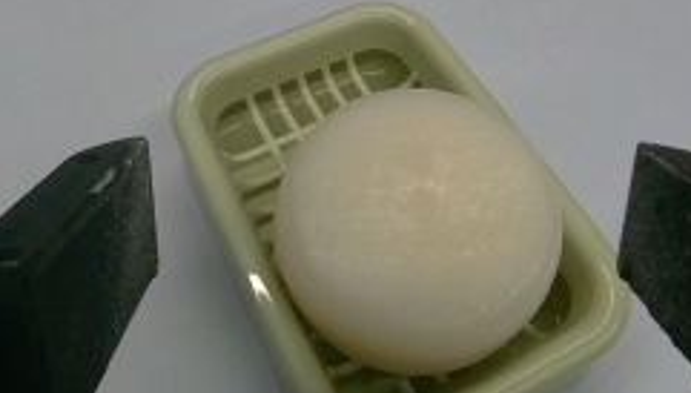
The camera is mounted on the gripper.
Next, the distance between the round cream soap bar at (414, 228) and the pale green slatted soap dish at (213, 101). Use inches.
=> 3.1 inches
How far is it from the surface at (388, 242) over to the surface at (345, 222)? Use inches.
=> 0.4 inches
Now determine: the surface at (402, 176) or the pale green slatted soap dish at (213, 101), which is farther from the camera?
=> The pale green slatted soap dish at (213, 101)
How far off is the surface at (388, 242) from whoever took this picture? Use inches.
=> 5.3 inches
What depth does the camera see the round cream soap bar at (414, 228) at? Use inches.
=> 5.4 inches
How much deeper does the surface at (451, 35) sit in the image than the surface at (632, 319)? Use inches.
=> 1.9 inches
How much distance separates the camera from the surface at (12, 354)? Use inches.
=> 2.6 inches
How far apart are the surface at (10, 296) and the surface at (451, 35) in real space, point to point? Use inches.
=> 7.7 inches
